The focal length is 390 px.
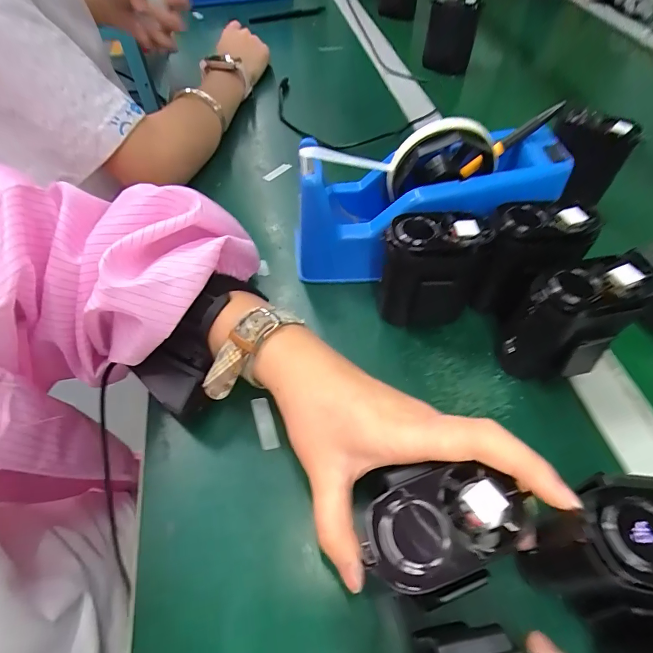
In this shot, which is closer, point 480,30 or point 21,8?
point 21,8

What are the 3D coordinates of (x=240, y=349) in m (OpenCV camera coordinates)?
(-0.049, 0.013, 0.224)

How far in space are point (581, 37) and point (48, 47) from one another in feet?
3.304

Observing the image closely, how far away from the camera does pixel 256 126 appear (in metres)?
0.492

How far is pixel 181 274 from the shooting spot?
0.744 ft

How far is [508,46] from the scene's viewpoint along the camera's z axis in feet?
3.179

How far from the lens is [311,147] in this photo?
28.8 cm

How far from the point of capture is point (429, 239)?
0.247 m

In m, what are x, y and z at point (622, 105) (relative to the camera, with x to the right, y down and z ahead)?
(0.722, -0.539, 0.960)

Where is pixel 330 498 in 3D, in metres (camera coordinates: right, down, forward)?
(0.002, 0.081, 0.186)

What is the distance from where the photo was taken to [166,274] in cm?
22.2

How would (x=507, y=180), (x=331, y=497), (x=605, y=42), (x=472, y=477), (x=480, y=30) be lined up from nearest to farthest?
(x=472, y=477)
(x=331, y=497)
(x=507, y=180)
(x=605, y=42)
(x=480, y=30)

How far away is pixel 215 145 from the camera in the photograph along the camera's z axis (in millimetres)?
485

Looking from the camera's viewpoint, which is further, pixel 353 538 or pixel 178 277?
pixel 178 277

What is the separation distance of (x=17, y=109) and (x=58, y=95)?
0.036 m

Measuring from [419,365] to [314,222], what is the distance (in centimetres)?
13.1

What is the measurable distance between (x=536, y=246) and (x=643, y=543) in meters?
0.177

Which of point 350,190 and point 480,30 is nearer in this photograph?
point 350,190

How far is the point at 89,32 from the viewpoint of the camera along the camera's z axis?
0.462 metres

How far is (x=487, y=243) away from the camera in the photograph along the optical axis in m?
0.248

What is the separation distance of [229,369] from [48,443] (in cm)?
13.1

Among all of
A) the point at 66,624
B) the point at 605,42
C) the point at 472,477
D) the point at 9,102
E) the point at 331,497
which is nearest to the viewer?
the point at 472,477

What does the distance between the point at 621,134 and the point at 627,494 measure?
31.8 cm
